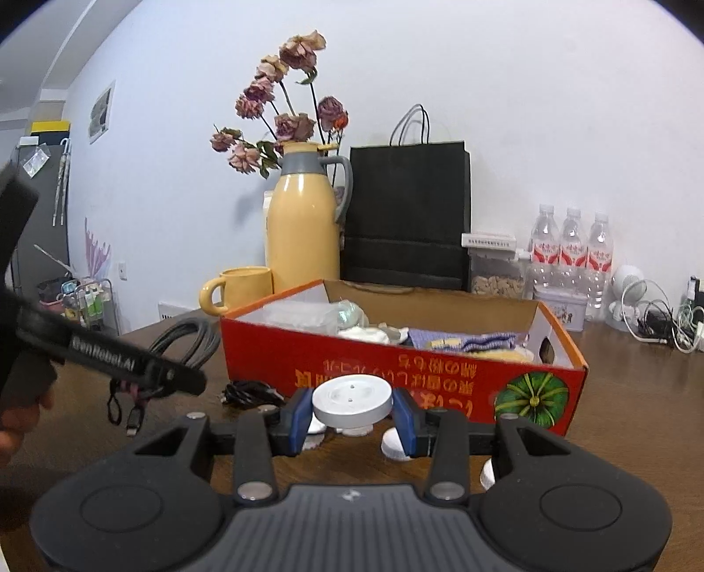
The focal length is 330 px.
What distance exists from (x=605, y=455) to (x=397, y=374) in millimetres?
193

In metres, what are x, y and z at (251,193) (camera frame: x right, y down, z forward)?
(-0.303, -0.371, 0.898)

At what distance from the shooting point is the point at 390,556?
0.040 m

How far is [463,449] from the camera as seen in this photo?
73 mm

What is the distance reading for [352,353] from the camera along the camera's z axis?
0.254 m

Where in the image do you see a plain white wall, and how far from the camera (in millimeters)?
(484, 87), 551 millimeters

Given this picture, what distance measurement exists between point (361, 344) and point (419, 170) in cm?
46.4

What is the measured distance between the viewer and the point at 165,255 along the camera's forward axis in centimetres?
115.6

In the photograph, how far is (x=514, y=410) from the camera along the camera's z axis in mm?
216

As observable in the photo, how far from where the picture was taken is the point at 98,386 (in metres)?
0.285

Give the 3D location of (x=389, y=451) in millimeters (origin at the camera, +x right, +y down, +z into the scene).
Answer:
(26, 96, 219)

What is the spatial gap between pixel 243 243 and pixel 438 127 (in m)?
0.655

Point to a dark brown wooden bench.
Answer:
(638, 395)

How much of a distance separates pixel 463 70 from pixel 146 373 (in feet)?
2.646

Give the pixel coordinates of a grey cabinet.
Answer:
[43,211]

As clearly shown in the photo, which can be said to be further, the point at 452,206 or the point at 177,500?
the point at 452,206

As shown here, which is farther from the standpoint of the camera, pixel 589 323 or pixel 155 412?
pixel 589 323

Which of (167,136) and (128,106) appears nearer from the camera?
(167,136)

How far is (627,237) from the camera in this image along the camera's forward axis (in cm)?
49.8

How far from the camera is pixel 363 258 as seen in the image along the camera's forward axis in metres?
0.672
